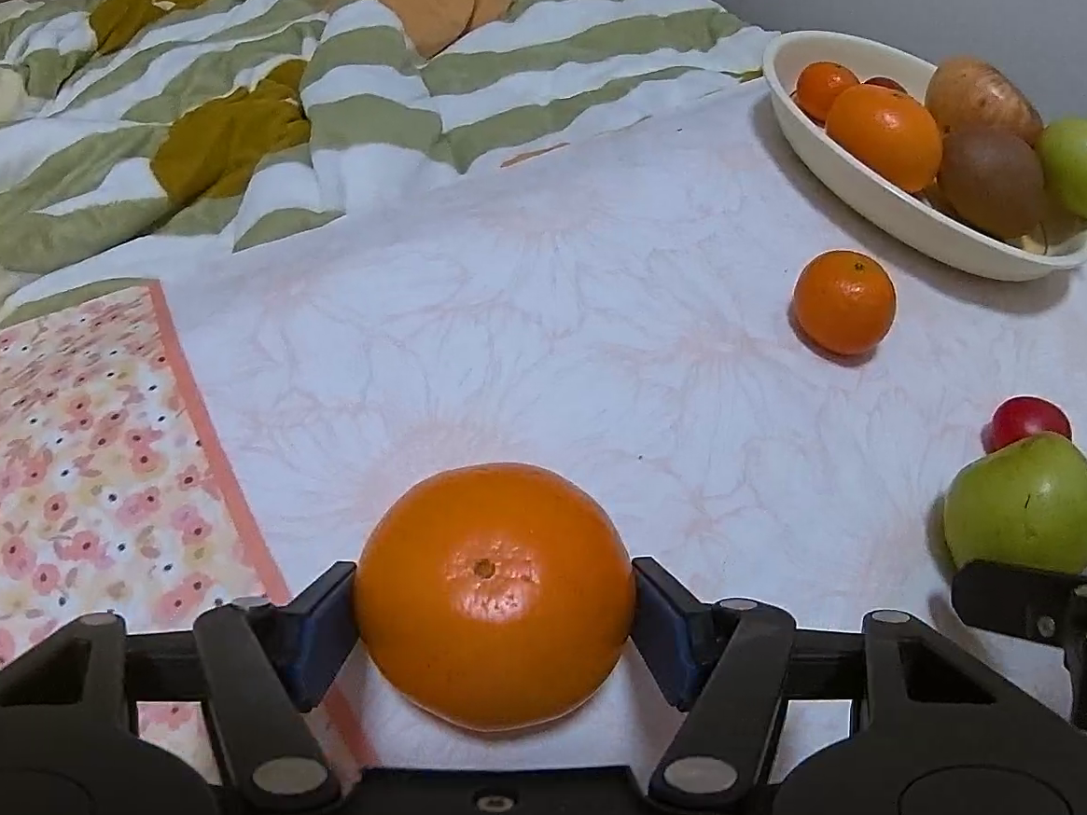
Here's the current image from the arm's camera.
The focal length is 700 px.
**For a two-finger grasp, how wide is the large orange @ [493, 582], in mm?**
About 55mm.

**Report the depth value at the cream plate. Measure in mm.**
About 236mm.

